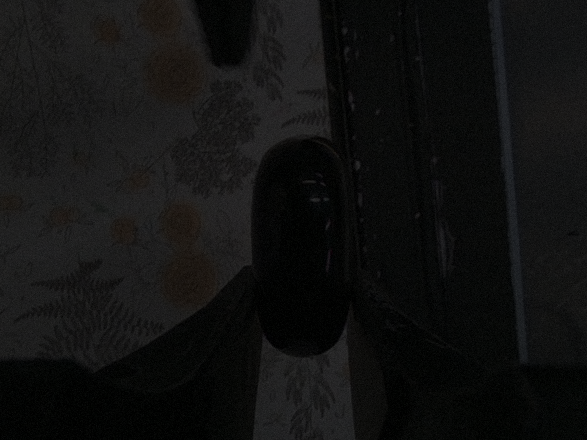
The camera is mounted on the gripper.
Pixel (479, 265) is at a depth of 39.3 cm.
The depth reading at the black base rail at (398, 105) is 38.0 cm.
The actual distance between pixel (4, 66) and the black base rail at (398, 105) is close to 27.8 cm.
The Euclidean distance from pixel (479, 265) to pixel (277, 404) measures 19.0 cm.
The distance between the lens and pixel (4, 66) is 34.2 cm.
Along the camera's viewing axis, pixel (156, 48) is 35.5 cm out.
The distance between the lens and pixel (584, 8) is 39.7 cm.
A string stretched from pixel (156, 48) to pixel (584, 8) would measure 33.9 cm.
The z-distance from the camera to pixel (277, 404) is 37.8 cm.
